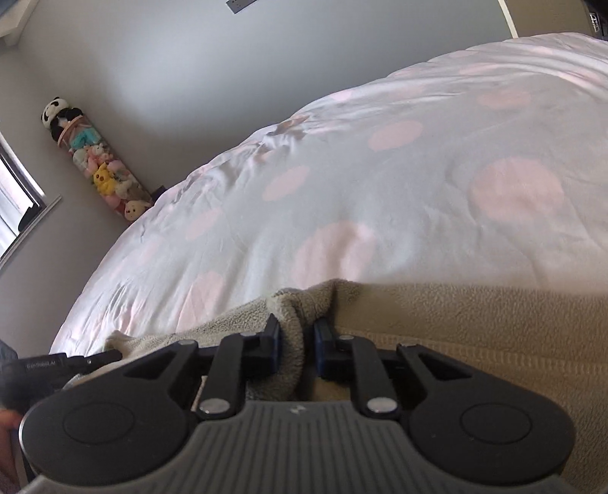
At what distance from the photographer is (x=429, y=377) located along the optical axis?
0.07 metres

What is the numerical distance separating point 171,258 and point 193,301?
0.482ft

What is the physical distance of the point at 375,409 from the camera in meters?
0.06

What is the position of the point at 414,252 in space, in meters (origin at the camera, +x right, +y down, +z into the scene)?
(0.074, -0.002, 0.171)

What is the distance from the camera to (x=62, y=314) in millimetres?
1195

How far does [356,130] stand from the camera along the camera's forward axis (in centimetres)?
36.0

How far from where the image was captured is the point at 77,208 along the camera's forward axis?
143.7 cm

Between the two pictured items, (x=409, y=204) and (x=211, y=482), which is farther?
(x=409, y=204)

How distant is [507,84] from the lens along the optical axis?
9.65 inches

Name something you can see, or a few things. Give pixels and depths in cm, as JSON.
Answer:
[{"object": "garment", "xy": [475, 334], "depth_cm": 9.7}]

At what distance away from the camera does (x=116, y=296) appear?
42.6cm

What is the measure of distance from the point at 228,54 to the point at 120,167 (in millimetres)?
1023

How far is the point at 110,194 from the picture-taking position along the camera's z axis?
1557 millimetres

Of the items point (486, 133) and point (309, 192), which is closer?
point (486, 133)

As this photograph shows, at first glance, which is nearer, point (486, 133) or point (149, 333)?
point (486, 133)

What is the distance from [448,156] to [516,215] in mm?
97

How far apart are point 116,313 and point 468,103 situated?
56.9 cm

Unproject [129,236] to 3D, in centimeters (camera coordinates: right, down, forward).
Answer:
(-51.2, -5.6, 75.0)
